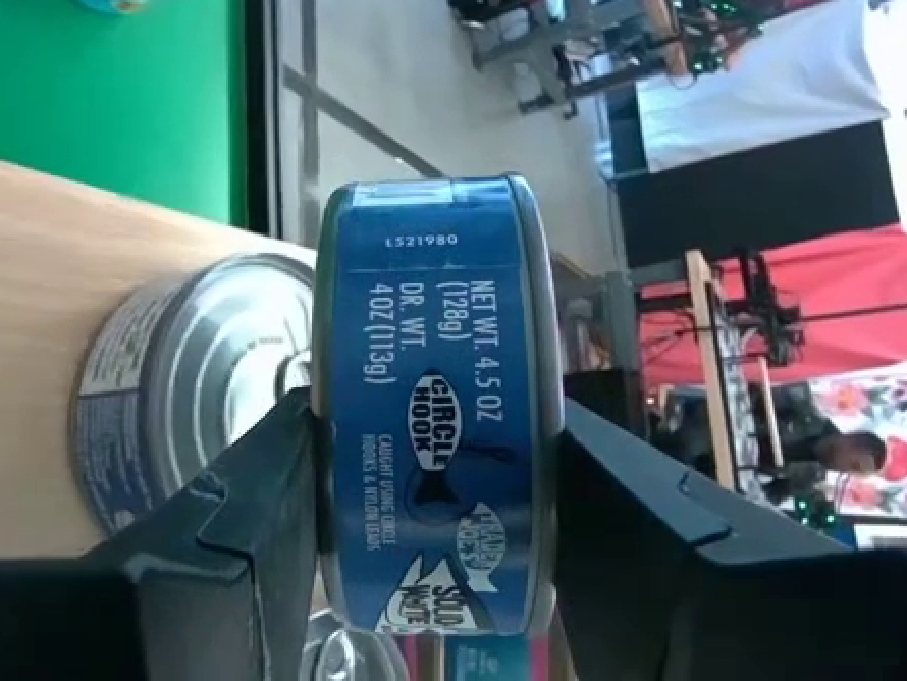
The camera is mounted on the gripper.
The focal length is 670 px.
How long would the blue-labelled can seen at [439, 386] be if I held it up to a ruler? Tell me briefly. Answer: 2.6 in or so.
What's the camera's distance to the round silver-lidded can seen at [198, 357]? Tell me briefly. Answer: It's 6.1 in away.
The blue-labelled can seen at [439, 386] — how wide is it in reality? Tell me briefly. Answer: Just about 1.3 in.
